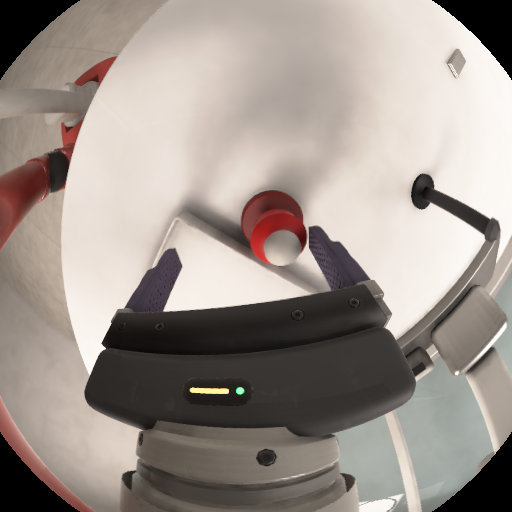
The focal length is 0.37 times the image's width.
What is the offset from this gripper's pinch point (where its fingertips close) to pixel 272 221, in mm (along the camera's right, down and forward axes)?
(24, -19, -14)

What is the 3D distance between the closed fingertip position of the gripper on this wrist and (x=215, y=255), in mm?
64

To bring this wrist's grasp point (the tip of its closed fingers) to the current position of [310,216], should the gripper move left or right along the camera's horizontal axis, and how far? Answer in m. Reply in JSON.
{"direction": "right", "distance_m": 0.070}

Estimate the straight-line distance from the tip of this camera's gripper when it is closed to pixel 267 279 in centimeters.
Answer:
9.0

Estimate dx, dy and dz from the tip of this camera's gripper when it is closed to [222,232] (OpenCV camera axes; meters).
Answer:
(-0.024, -0.018, 0.043)

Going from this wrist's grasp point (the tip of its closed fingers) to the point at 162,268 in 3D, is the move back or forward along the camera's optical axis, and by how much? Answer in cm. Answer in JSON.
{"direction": "back", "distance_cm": 2.9}

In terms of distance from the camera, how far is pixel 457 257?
9.95 inches

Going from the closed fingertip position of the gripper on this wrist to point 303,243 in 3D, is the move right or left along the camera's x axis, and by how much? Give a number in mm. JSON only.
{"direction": "right", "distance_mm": 50}

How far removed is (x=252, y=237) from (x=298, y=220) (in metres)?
0.039

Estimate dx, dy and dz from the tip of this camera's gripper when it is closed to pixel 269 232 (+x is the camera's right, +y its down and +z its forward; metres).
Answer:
(0.022, -0.010, -0.013)

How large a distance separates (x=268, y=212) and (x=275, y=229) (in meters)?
0.022

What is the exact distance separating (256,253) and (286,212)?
0.138 feet

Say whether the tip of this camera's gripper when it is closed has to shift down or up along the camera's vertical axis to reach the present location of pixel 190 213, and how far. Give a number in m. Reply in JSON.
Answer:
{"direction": "up", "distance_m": 0.036}

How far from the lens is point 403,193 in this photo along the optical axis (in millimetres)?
178

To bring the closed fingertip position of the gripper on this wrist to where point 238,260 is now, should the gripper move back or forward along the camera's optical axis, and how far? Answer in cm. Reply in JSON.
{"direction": "forward", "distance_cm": 6.0}

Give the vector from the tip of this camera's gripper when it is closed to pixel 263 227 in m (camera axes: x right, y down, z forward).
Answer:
(0.018, -0.014, -0.012)

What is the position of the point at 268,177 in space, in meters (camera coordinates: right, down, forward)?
(0.012, -0.075, 0.168)

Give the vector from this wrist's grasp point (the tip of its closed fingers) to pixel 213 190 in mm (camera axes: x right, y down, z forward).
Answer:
(-29, -56, 19)

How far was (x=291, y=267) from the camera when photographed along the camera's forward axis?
8.91 inches

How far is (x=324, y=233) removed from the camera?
5.12 inches
